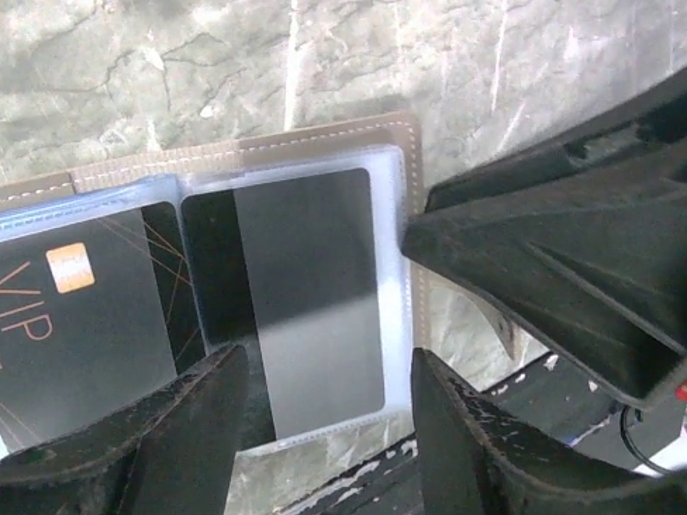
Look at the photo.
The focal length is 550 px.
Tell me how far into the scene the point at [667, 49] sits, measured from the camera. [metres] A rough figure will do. 0.23 metres.
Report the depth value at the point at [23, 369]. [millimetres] I'd say 146 millimetres.
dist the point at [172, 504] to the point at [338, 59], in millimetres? Around 127 millimetres, point to point.
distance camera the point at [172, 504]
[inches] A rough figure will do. The depth is 4 inches.
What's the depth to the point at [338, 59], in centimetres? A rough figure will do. Somewhere near 16 centimetres.
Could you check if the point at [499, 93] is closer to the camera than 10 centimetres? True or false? false
